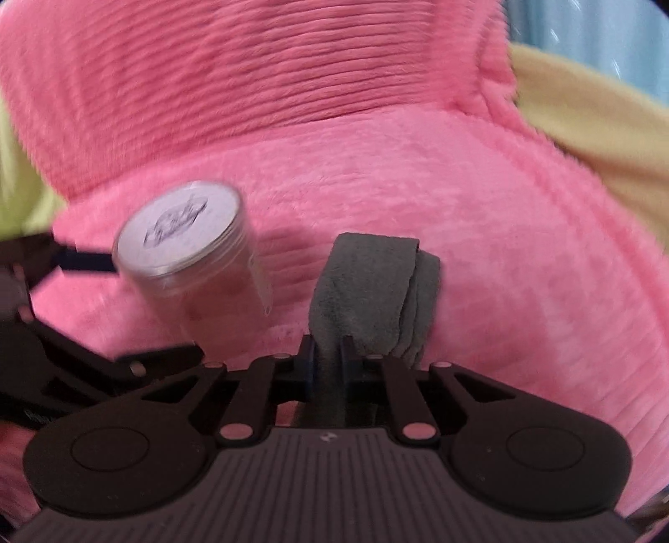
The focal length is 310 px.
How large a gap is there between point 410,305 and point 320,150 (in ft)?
0.907

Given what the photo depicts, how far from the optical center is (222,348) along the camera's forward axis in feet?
0.620

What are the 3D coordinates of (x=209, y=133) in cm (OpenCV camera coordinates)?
(-17.9, -20.3, 40.5)

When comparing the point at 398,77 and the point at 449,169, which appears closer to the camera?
the point at 449,169

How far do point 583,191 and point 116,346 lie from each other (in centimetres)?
46.7

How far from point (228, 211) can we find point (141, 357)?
0.087 metres

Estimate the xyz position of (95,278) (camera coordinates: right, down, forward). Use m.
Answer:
(-0.235, 0.007, 0.248)

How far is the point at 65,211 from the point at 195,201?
433 mm

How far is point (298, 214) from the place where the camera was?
0.931ft

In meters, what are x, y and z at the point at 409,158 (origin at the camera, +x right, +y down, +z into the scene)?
(0.094, -0.133, 0.341)

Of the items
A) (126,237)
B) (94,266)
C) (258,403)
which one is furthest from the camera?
(94,266)

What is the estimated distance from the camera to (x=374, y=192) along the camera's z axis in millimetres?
298

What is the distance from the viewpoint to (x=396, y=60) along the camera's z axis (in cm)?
40.4

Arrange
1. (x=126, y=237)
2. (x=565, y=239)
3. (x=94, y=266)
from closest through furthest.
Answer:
(x=126, y=237) → (x=94, y=266) → (x=565, y=239)

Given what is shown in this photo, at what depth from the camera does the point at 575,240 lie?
22.0 centimetres

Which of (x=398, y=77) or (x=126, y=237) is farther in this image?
(x=398, y=77)

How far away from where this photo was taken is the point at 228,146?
0.408 meters

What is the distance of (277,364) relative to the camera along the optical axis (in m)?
0.094

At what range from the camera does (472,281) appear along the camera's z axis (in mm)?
207

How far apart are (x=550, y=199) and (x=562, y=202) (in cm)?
1.5

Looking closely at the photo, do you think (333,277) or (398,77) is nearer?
(333,277)

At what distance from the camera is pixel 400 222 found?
26.2 centimetres

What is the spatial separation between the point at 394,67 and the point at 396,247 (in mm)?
389
